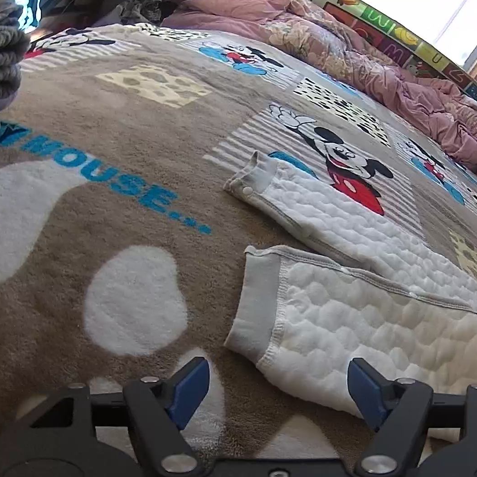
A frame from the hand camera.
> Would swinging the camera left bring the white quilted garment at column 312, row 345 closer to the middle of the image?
No
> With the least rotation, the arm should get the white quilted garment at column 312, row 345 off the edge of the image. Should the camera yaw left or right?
Left
